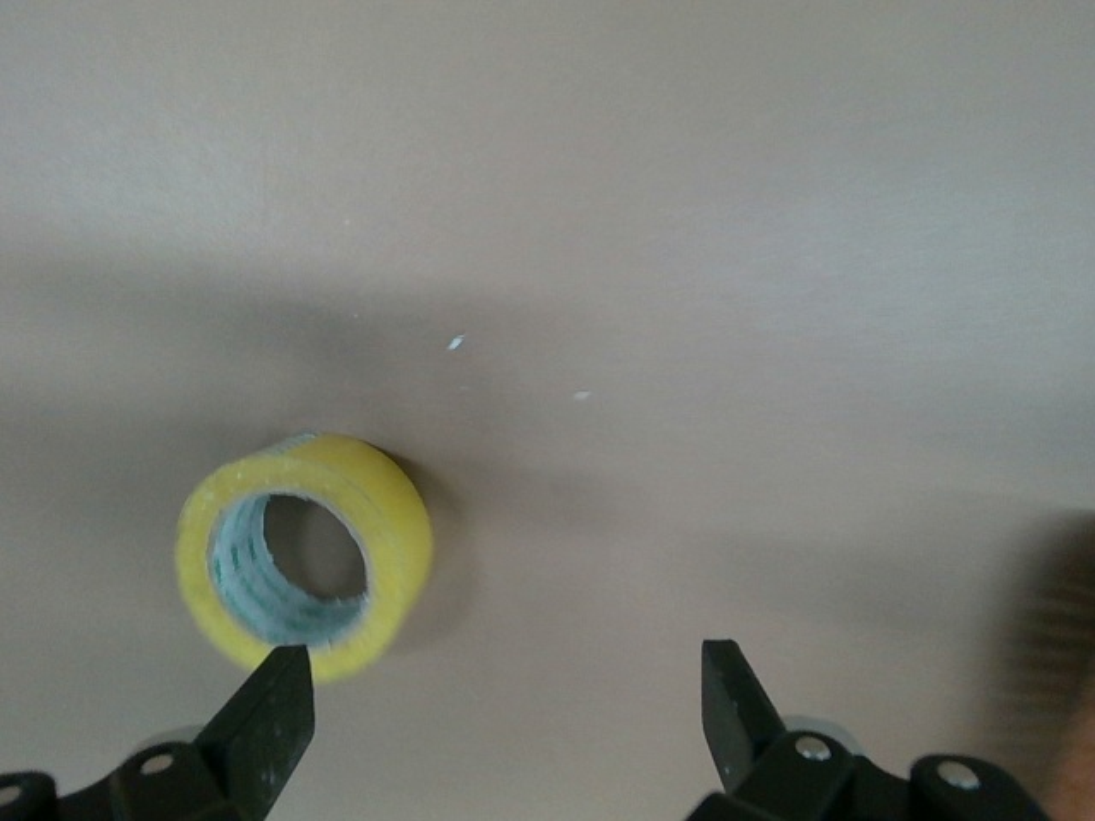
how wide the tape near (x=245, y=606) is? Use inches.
4.6 inches
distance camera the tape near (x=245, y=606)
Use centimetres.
31.7 centimetres
